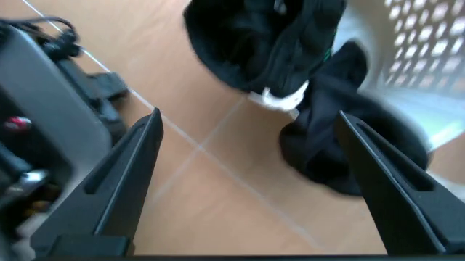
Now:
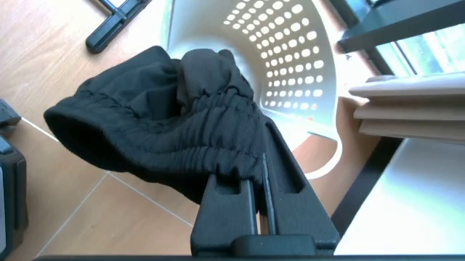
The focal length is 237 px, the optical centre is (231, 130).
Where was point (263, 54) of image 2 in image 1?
[394, 12]
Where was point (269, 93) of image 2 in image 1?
[395, 67]
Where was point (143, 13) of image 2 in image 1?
out of view
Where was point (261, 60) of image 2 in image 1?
[391, 22]
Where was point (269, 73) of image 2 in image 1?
[400, 38]
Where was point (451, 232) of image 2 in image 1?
out of view
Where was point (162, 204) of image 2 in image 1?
[249, 185]
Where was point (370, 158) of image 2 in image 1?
out of view
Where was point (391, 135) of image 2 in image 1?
out of view
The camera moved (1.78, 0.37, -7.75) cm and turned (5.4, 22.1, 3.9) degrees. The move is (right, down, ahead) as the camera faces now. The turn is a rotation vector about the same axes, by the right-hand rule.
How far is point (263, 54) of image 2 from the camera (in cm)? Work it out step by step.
In image 1: (394, 12)
Lens distortion: small
Corrected for the turn = (394, 12) rotated by (-5.4, -22.1, -3.9) degrees = (274, 48)
Disparity in x = 274 - 263 = 11 px
Pixels from centre = 274 - 231 = 43 px
Depth = (focal length × move right - pixels from centre × move ahead) / disparity = (237 × 1.78 - 43 × (-7.75)) / 11 = (421.86 - (-333.25)) / 11 = 755.11 / 11 = 68.6 cm
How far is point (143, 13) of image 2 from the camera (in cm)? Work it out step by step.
In image 1: out of view, so can't triangulate
Depth by eye ≈ 63.4 cm
